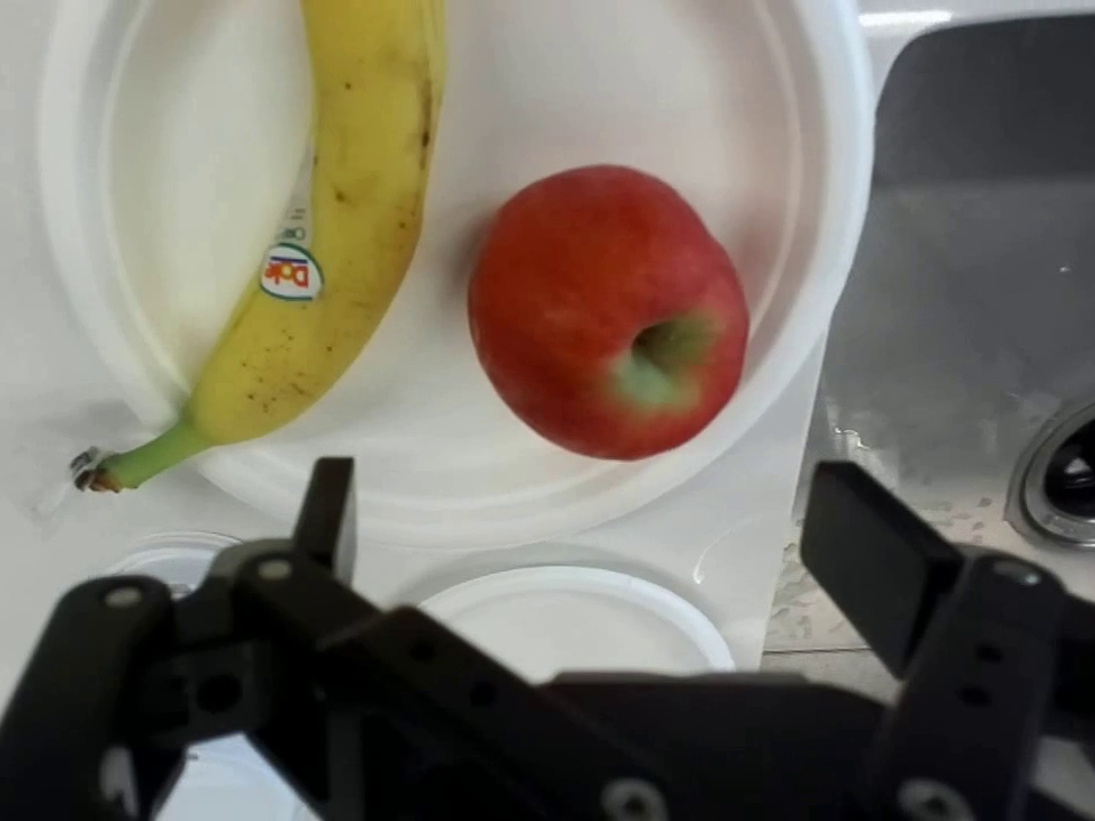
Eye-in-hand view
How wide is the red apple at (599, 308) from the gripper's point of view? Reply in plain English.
Approximately 64 mm.

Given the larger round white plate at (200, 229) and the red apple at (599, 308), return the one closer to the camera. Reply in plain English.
That would be the red apple.

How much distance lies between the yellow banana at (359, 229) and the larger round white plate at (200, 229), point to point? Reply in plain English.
roughly 56 mm

